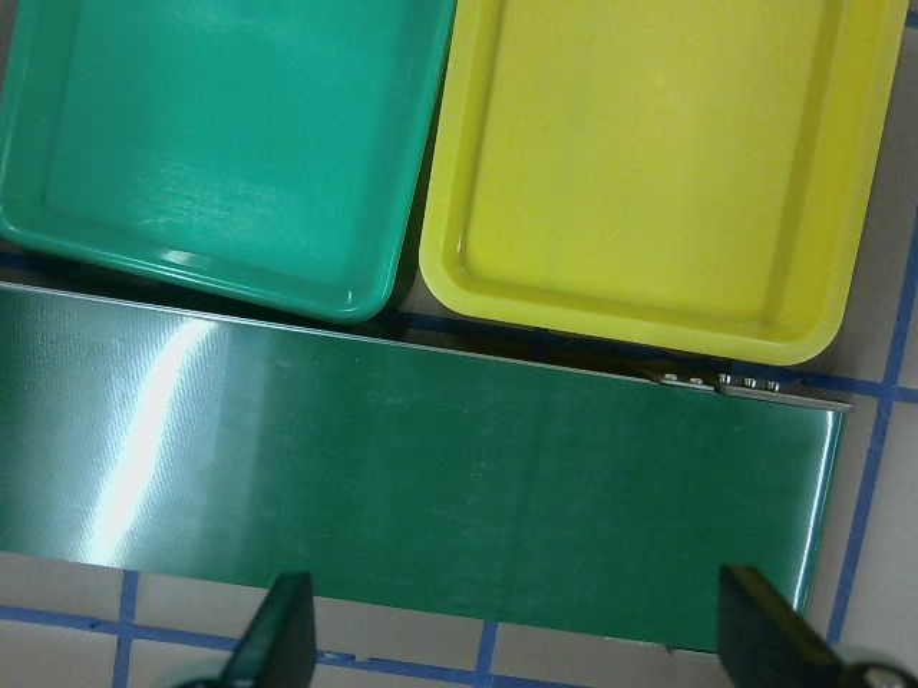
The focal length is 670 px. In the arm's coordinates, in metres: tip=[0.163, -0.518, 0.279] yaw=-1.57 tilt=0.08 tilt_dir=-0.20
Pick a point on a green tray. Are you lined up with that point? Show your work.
Green tray: pixel (221, 146)
Spot straight below the gripper: (478, 436)
Offset right in the picture ≈ -0.157 m
Offset up in the picture ≈ 0.179 m
Picture right, in the arm's axes = (cos(yaw), sin(yaw)) = (cos(-1.57), sin(-1.57)) = (0.001, -1.000)
Picture up, in the arm's axes = (-sin(yaw), cos(yaw)) = (1.000, 0.001)
Move = offset right · picture right + offset up · picture up = -0.157 · (0.001, -1.000) + 0.179 · (1.000, 0.001) = (0.179, 0.157) m
Goal = tip + move = (0.163, -0.518) + (0.179, 0.157) = (0.342, -0.361) m
Length of the move = √(0.179² + 0.157²) = 0.238 m
Lined up (within 0.02 m)? 0.238 ≥ 0.02, so no
